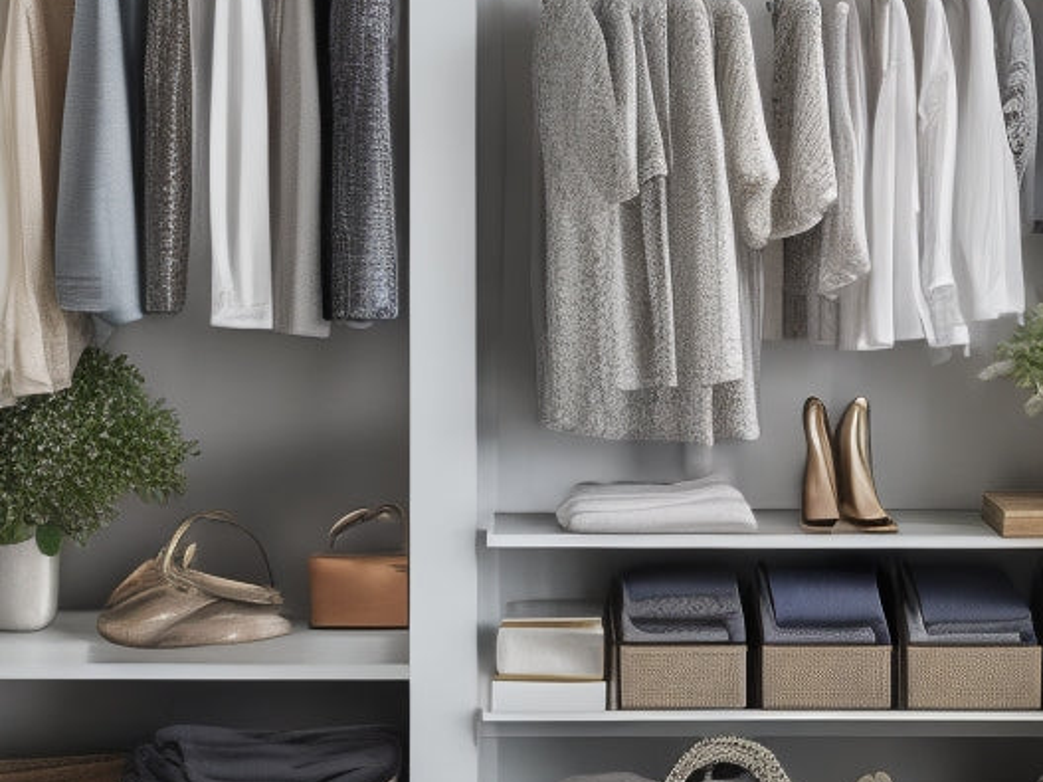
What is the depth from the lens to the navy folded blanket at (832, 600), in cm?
296.1
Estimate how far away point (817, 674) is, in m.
2.932
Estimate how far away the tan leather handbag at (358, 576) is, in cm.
293.6
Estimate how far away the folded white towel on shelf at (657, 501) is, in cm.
292.4
